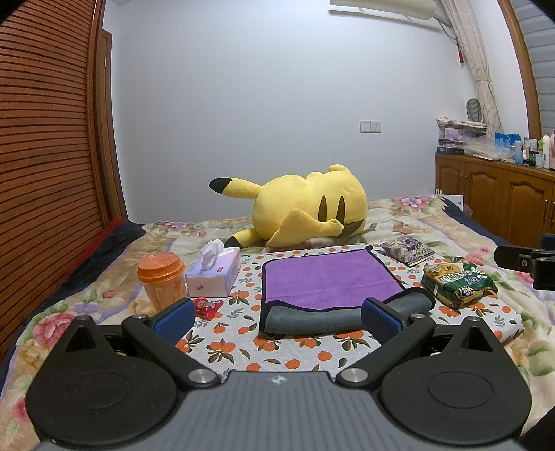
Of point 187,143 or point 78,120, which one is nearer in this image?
point 78,120

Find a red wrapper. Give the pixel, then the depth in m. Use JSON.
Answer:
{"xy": [206, 305], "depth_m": 0.486}

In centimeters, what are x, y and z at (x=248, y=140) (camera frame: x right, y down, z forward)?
(-22.9, -72.5, 177.1)

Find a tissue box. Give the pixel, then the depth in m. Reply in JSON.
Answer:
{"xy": [215, 274], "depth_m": 0.525}

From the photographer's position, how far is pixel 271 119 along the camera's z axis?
1.725 metres

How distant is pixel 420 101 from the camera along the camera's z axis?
1.672 m

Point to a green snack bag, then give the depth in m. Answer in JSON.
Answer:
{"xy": [458, 282], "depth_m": 0.416}

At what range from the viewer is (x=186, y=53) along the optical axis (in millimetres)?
1501

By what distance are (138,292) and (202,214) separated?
4.643 feet

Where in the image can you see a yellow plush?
(305, 208)

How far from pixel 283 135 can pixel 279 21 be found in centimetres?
97.9

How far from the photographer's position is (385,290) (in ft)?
1.637

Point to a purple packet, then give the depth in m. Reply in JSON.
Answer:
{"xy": [407, 249], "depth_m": 0.621}

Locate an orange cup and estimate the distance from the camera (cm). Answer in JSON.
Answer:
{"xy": [163, 281], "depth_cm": 37.1}

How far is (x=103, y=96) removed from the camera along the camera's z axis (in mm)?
1411

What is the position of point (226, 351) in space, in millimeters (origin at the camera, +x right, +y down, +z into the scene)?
(-86, 177, 376)

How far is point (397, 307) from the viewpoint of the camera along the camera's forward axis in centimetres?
41.7

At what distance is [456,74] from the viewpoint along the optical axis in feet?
5.084

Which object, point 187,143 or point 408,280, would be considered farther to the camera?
point 187,143

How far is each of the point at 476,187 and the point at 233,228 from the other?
1.605m

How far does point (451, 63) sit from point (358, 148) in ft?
4.401

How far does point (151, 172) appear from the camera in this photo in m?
1.808
